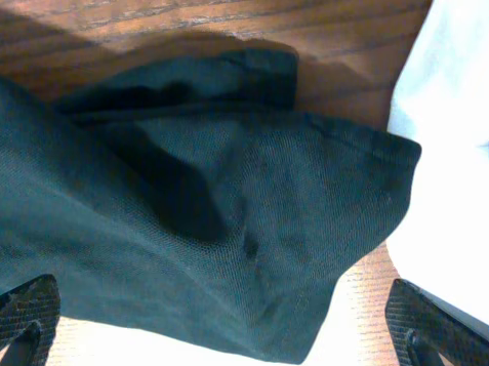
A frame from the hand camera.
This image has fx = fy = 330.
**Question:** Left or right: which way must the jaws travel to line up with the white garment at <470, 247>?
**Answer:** Right, no doubt.

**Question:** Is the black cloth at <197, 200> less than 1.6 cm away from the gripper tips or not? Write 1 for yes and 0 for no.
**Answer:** 0

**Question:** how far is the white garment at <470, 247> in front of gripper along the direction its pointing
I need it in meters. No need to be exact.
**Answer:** 0.05 m.

